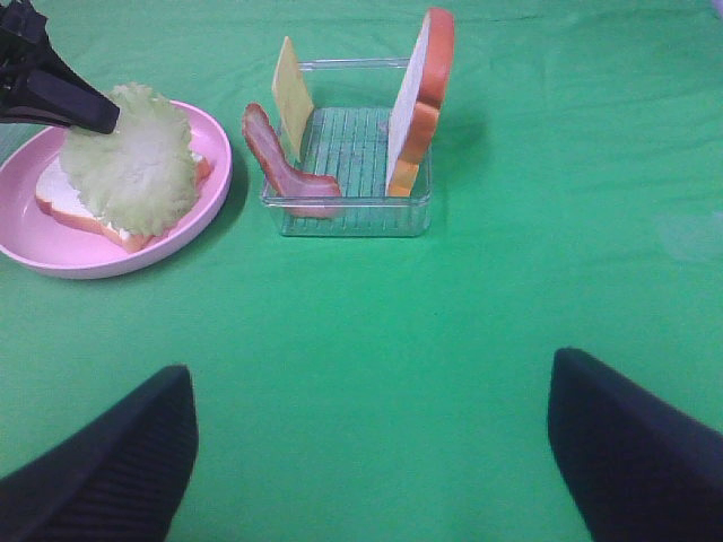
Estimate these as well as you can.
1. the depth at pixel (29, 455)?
364 millimeters
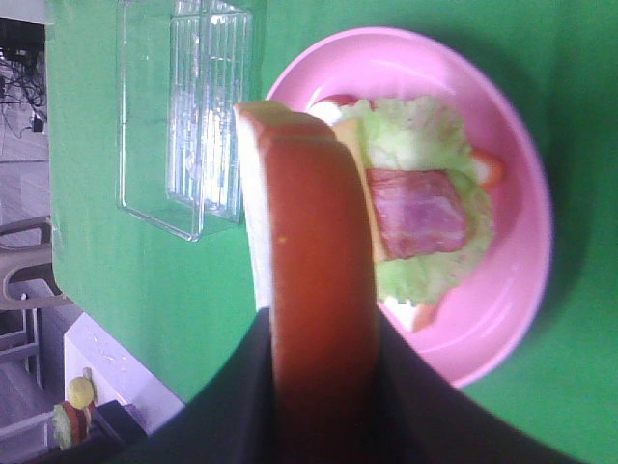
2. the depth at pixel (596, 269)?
230 millimeters
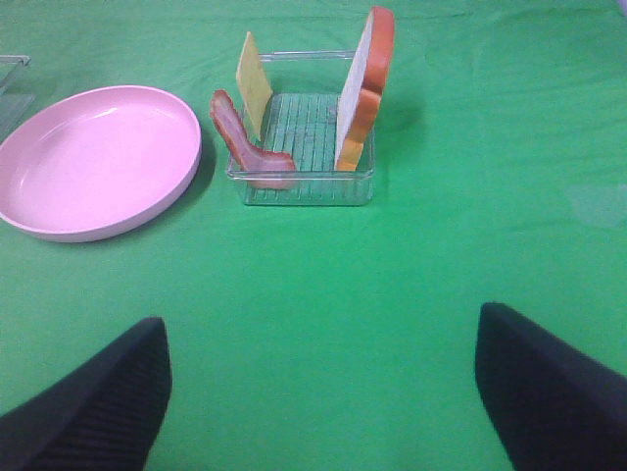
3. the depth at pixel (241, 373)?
363 millimeters
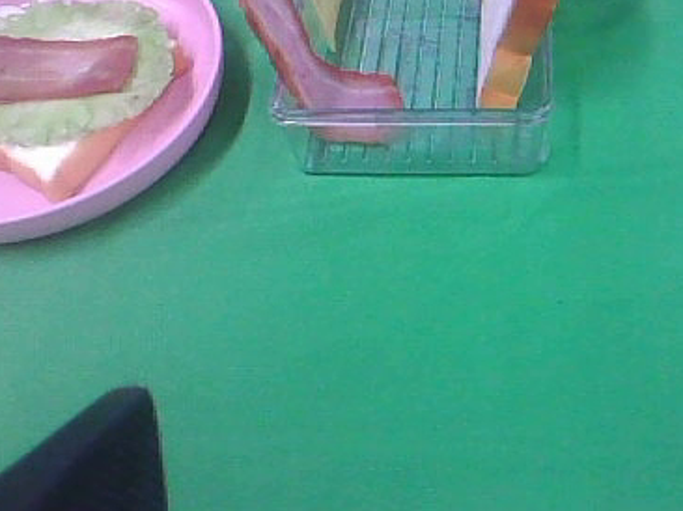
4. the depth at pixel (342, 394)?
395 millimeters
